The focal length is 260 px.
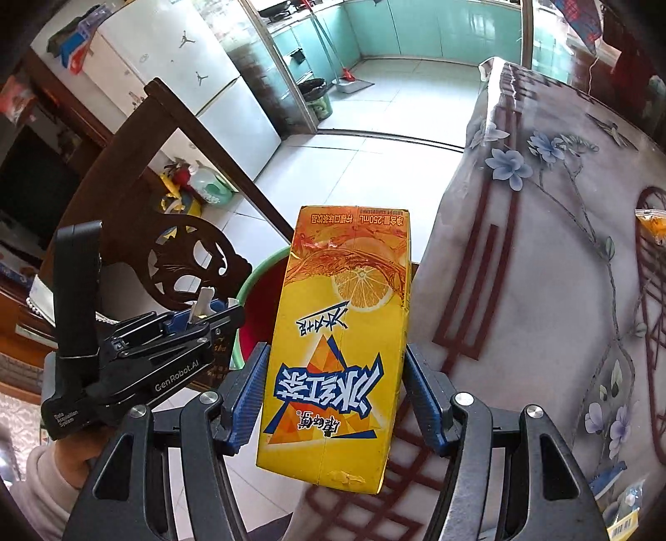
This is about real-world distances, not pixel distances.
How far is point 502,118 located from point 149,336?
0.471 metres

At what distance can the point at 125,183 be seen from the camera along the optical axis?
26.0 centimetres

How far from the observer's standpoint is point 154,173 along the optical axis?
1287 millimetres

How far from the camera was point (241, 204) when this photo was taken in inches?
57.75

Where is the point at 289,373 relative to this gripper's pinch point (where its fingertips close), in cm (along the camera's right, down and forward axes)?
(-2.0, 0.2, -2.8)

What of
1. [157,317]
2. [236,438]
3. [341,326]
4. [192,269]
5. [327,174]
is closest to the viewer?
[236,438]

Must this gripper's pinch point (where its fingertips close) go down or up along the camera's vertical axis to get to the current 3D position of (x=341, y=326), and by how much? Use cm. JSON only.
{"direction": "up", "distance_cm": 1.8}

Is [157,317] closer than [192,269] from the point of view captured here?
Yes

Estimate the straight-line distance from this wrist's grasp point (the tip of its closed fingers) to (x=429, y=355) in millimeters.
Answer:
93

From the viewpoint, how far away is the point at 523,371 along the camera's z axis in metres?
0.152

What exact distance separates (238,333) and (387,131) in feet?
4.795

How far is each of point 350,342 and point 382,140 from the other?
149.5 cm

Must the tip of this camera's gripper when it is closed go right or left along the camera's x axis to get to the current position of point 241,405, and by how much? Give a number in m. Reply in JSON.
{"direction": "left", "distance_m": 0.032}

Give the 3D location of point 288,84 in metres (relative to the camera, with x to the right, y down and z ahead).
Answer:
(-0.272, -1.165, 1.179)

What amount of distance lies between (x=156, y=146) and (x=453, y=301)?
434mm

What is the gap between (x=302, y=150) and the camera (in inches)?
58.34

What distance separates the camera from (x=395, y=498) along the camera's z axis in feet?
0.476

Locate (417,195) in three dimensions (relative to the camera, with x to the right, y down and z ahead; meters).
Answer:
(0.389, -0.397, 1.106)

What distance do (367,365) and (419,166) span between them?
4.277 feet

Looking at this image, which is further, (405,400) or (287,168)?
(287,168)

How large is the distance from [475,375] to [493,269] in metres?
0.090

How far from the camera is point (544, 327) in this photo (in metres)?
0.157

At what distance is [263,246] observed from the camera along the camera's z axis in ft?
4.202

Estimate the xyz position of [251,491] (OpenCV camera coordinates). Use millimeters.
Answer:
(-364, 930, 807)

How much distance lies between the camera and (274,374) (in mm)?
102

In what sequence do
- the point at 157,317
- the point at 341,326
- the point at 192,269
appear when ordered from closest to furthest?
the point at 341,326 < the point at 157,317 < the point at 192,269

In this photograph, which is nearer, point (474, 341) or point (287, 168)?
point (474, 341)
